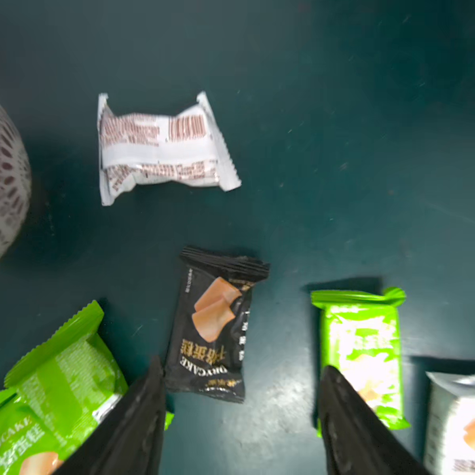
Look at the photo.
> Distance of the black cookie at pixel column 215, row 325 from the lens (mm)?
It's roughly 148 mm from the lens.
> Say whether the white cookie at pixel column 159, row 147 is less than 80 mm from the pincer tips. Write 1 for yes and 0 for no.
0
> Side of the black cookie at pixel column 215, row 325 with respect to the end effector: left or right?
The answer is left.
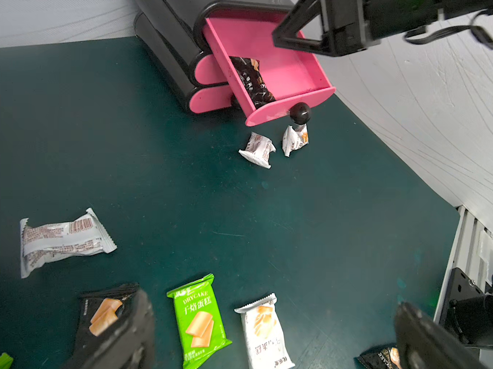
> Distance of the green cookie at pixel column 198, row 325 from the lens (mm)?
It's roughly 258 mm from the lens.
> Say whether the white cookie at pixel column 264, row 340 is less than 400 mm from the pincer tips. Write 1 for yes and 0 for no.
1
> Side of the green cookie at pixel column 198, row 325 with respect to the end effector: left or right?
The answer is left.
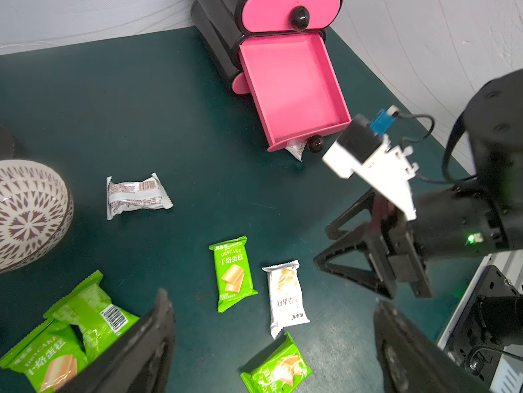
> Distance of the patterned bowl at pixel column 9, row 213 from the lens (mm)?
It's roughly 257 mm from the lens.
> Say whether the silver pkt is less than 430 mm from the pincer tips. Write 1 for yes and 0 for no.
1
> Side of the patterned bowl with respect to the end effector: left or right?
The answer is left.
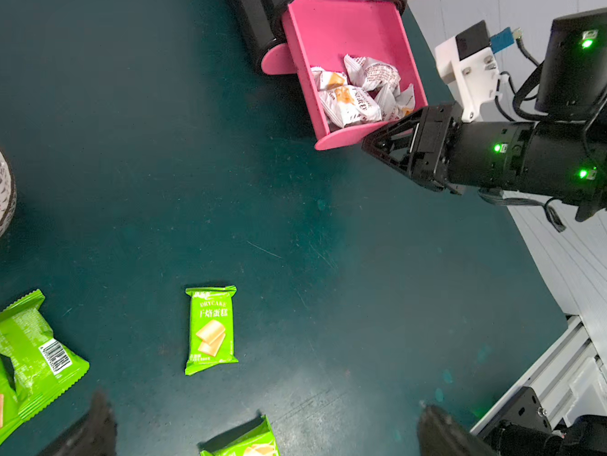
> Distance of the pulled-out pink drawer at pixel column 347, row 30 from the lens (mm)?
It's roughly 369 mm from the lens.
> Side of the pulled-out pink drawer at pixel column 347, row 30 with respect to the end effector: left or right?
The answer is right.
